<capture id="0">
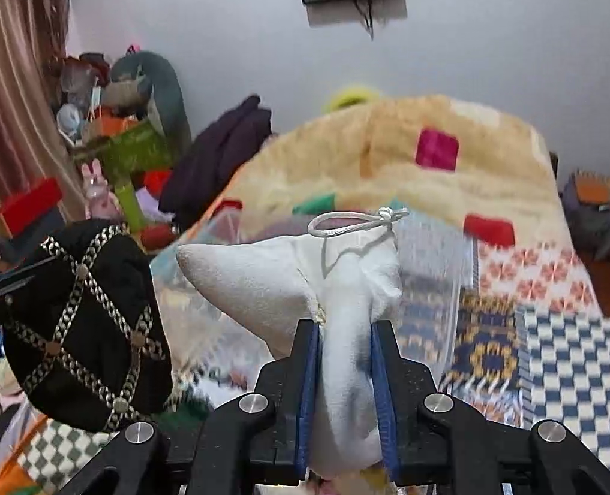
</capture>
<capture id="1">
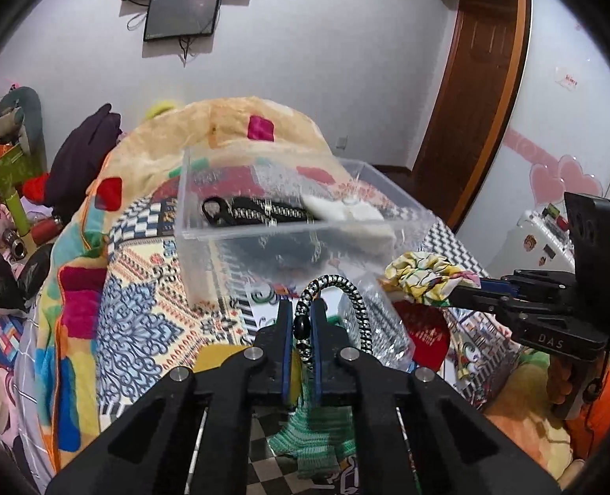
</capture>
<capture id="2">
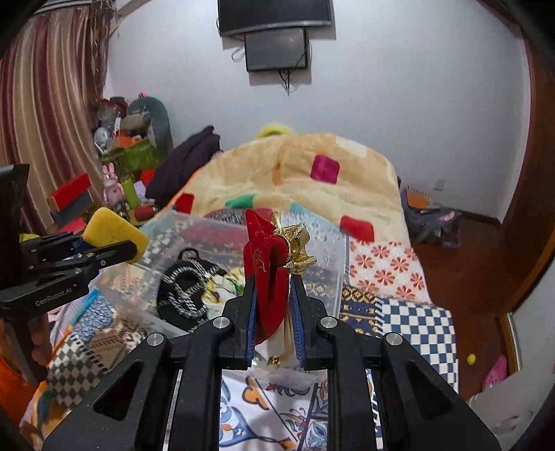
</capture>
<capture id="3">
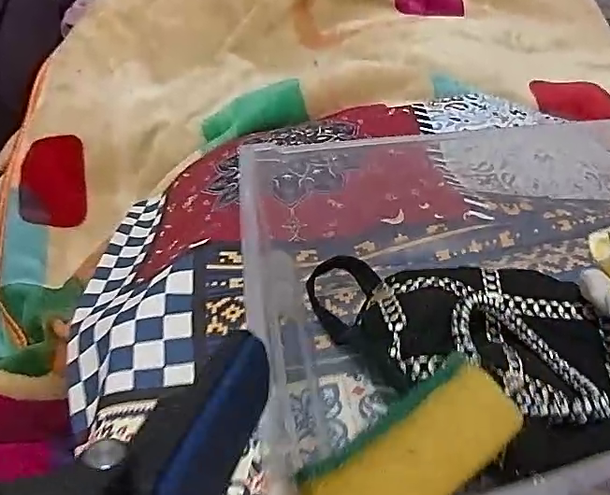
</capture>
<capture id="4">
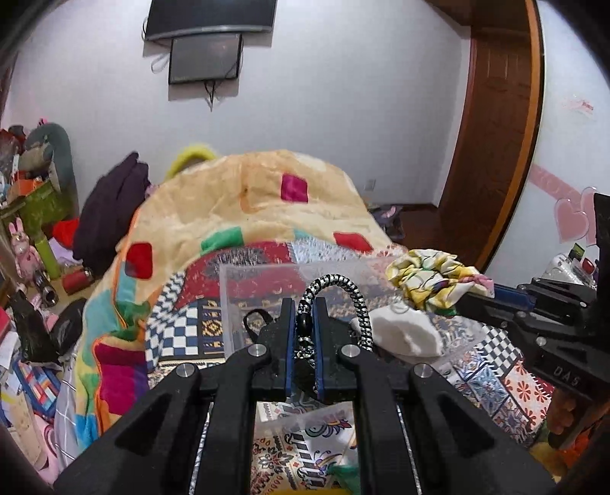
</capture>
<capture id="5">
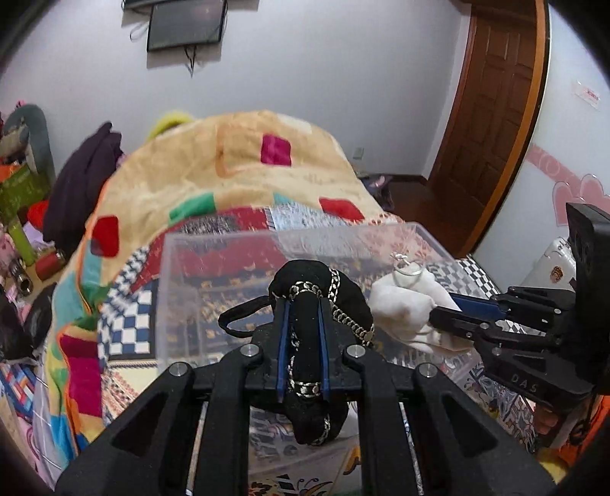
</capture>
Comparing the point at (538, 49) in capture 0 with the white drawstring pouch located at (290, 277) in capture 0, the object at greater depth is the point at (538, 49) in capture 0.
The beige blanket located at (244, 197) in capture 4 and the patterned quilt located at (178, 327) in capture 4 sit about 44.1 centimeters from each other.
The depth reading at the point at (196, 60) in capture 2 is 116.0 centimeters.
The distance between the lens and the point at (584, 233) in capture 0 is 110.5 centimeters.
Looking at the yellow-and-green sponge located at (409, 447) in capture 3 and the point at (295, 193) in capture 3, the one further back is the point at (295, 193) in capture 3.
